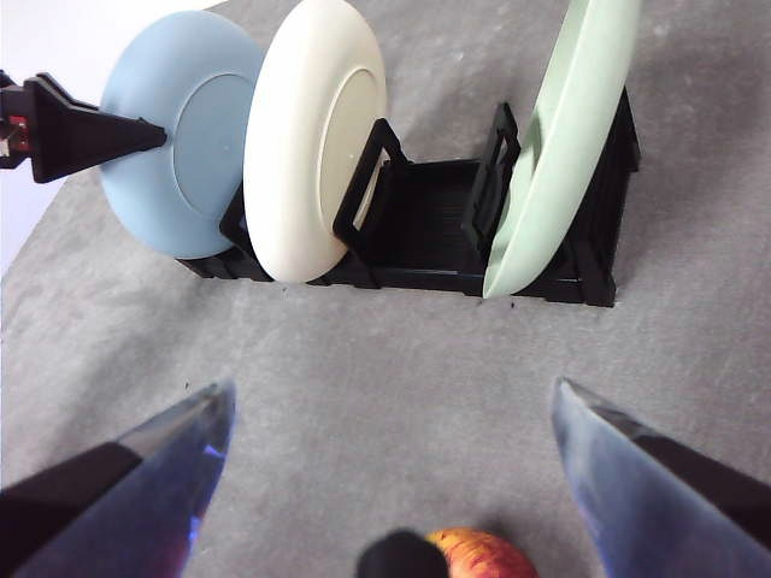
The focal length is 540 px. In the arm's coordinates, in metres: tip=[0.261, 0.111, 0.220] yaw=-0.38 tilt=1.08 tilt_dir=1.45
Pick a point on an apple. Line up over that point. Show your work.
Apple: at (482, 555)
Spot straight below the gripper: (563, 559)
Error right in the picture ≈ -0.026 m
Error up in the picture ≈ -0.007 m
Picture right, in the arm's axes = (cos(yaw), sin(yaw)) = (cos(-0.38), sin(-0.38)) = (0.929, -0.371)
Picture up, in the arm's axes = (-sin(yaw), cos(yaw)) = (0.371, 0.929)
Move = error right * picture right + error up * picture up = -0.026 * (0.929, -0.371) + (-0.007) * (0.371, 0.929) = (-0.027, 0.003) m
Goal = tip + move = (0.261, 0.111) + (-0.027, 0.003) = (0.234, 0.114) m
Length of the move = sqrt((-0.027)^2 + 0.003^2) = 0.027 m
Lined up already (within 0.02 m)? 0.027 >= 0.02, so no
